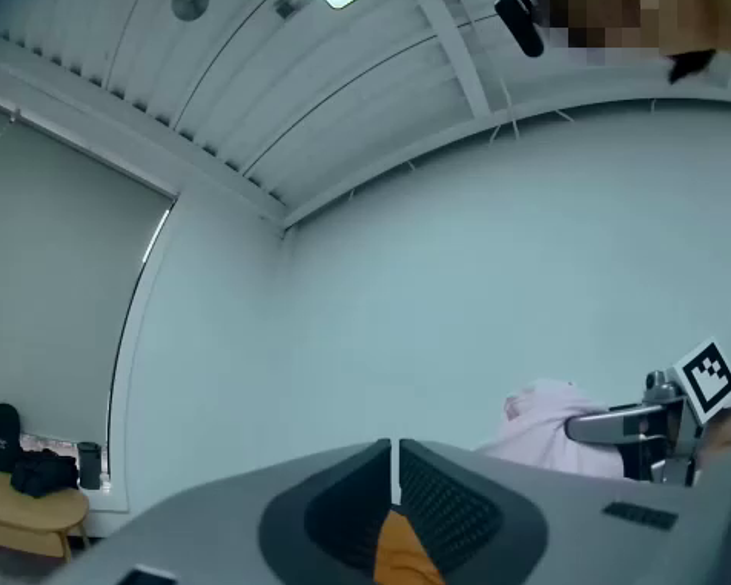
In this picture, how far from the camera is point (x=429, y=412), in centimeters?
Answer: Around 92.9 cm.
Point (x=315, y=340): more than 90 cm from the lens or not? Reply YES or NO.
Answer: YES
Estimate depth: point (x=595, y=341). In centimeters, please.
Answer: Estimated at 59.9 cm.
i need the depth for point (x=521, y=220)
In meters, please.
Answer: 0.967 m or so.
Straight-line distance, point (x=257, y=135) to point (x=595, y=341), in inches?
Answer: My estimate is 94.0 in.
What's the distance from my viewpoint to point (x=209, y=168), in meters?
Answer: Looks like 1.663 m.
